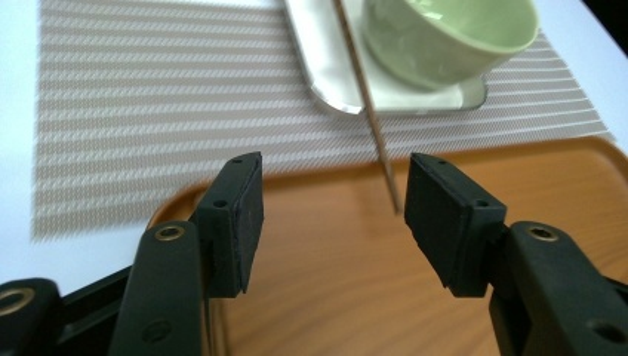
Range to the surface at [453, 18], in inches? 10.4
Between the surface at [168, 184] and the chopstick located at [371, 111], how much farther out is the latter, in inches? 1.3
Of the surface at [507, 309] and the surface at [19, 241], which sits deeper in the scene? surface at [19, 241]
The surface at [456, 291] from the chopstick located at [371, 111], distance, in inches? 5.2
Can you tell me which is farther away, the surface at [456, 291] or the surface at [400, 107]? surface at [400, 107]
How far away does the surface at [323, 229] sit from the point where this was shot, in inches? 6.8
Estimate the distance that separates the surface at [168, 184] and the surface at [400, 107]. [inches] 6.0
